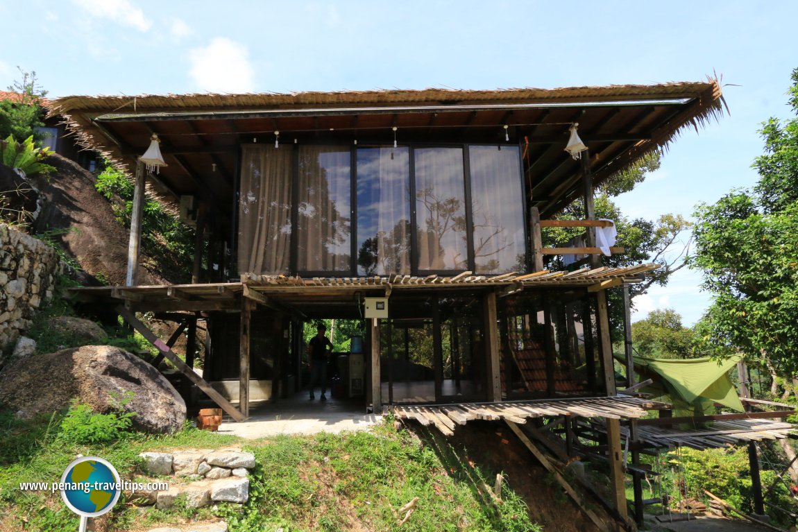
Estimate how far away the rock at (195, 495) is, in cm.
491.4
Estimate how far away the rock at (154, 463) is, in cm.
509.8
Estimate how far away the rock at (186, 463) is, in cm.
528.9
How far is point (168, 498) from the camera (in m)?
4.762
